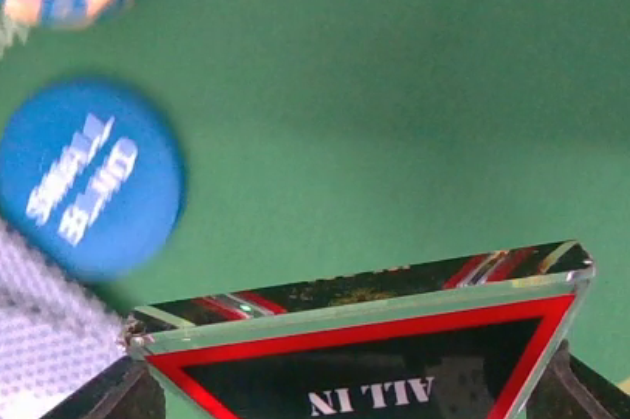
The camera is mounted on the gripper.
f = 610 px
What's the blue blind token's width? 4.8 cm
